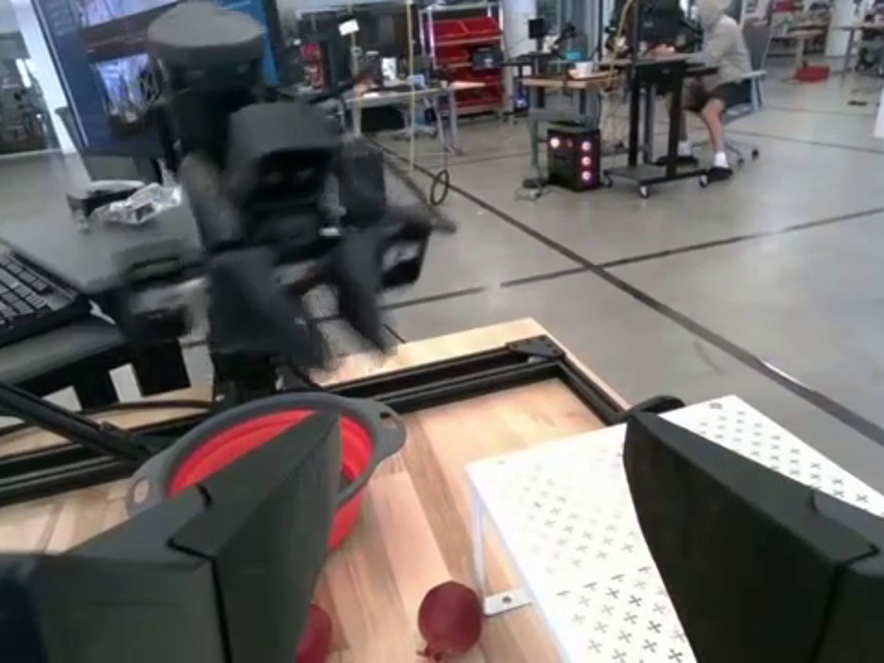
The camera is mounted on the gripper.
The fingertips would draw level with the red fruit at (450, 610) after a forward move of 22.9 cm.
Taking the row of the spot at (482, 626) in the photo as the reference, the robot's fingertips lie above it.
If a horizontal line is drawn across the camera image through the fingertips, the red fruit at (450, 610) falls below it.
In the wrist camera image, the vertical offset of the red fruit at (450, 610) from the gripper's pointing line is 27.7 cm down.
